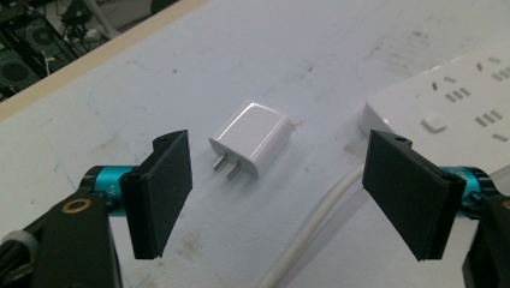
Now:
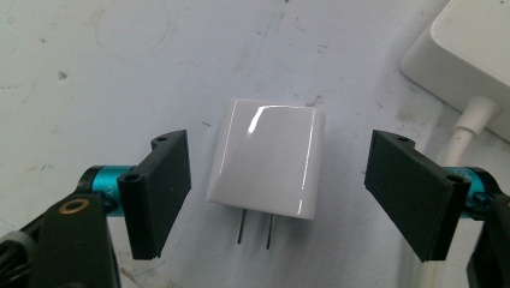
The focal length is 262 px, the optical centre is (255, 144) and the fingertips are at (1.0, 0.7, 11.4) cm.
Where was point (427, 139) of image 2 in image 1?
[354, 166]
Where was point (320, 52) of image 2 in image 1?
[315, 100]
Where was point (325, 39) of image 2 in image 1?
[321, 94]
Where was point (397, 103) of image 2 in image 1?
[347, 141]
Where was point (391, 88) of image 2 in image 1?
[348, 131]
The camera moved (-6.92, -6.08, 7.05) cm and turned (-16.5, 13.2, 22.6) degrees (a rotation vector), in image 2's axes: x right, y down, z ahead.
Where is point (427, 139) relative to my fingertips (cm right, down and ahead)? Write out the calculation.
Match in image 1: (354, 166)
Lens distortion: small
Corrected for the turn = (354, 166) rotated by (16.5, -13.2, -22.6) degrees = (279, 65)
Disparity in x = 279 - 427 = -148 px
Pixels from centre = 279 - 255 = 24 px
Depth = (focal length × move right - pixels from centre × move ahead) / disparity = (262 × (-6.92) - 24 × 7.05) / (-148) = (-1813.04 - 169.2) / (-148) = -1982.24 / (-148) = 13.4 cm
Right of the camera = (x - centre x) × depth / focal length = (427 - 255) × 13.4 / 262 = 8.8 cm
Down from the camera = (y - centre y) × depth / focal length = (139 - 144) × 13.4 / 262 = -0.3 cm
From the fingertips = (right, down, depth) - fingertips = (8.8, -0.3, 13.4) - (1.0, 0.7, 11.4) = (7.8, -1.0, 2.0) cm
Between the fingers? no
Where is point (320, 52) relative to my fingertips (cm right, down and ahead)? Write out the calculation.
Match in image 1: (315, 100)
Lens distortion: small
Corrected for the turn = (315, 100) rotated by (16.5, -13.2, -22.6) degrees = (219, 9)
Disparity in x = 219 - 320 = -101 px
Pixels from centre = 219 - 255 = -36 px
Depth = (focal length × move right - pixels from centre × move ahead) / disparity = (262 × (-6.92) - (-36) × 7.05) / (-101) = (-1813.04 - (-253.8)) / (-101) = -1559.24 / (-101) = 15.4 cm
Right of the camera = (x - centre x) × depth / focal length = (320 - 255) × 15.4 / 262 = 3.8 cm
Down from the camera = (y - centre y) × depth / focal length = (52 - 144) × 15.4 / 262 = -5.4 cm
From the fingertips = (right, down, depth) - fingertips = (3.8, -5.4, 15.4) - (1.0, 0.7, 11.4) = (2.8, -6.1, 4.0) cm
Between the fingers? no
